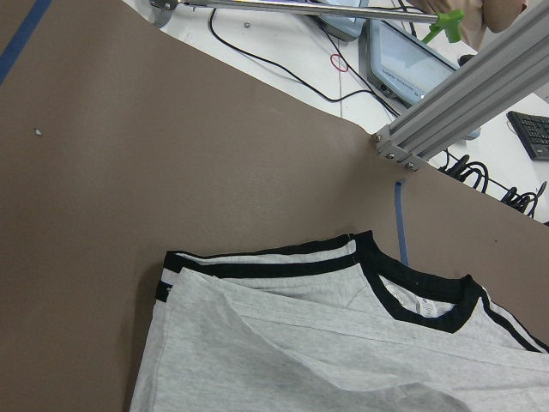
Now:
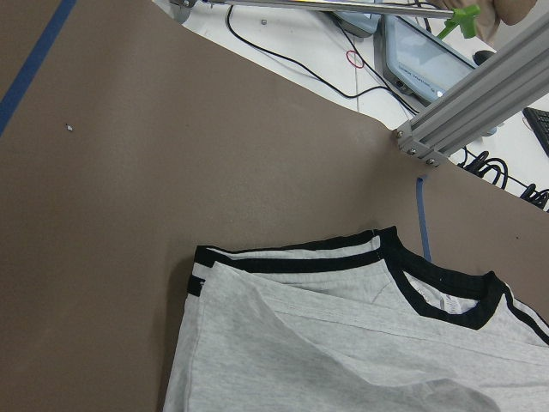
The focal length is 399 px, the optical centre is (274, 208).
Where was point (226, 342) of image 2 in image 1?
[194, 347]
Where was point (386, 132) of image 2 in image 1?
[365, 137]
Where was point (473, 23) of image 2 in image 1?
[458, 28]
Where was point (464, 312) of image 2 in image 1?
[440, 316]
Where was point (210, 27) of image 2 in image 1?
[192, 30]
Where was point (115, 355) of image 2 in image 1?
[79, 362]
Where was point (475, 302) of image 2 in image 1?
[452, 305]
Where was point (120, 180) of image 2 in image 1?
[89, 185]
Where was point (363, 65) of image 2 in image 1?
[347, 69]
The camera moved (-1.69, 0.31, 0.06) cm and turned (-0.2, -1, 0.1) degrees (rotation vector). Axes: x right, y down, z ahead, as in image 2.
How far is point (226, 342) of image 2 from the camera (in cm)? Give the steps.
In image 1: (194, 347)
Lens distortion: small
Corrected for the turn = (194, 347) rotated by (0.2, 1, -0.1) degrees = (202, 345)
Parallax in x = 202 − 226 = -24 px
Pixels from centre = 202 − 274 = -72 px
Depth = (focal length × move right − pixels from centre × move ahead) / parallax = (399 × (-1.69) − (-72) × 0.06) / (-24) = (-674.31 − (-4.32)) / (-24) = -669.99 / (-24) = 27.9 cm
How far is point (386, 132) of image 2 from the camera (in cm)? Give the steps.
In image 1: (365, 137)
Lens distortion: small
Corrected for the turn = (365, 137) rotated by (0.2, 1, -0.1) degrees = (372, 135)
Parallax in x = 372 − 386 = -14 px
Pixels from centre = 372 − 274 = 98 px
Depth = (focal length × move right − pixels from centre × move ahead) / parallax = (399 × (-1.69) − 98 × 0.06) / (-14) = (-674.31 − 5.88) / (-14) = -680.19 / (-14) = 48.6 cm
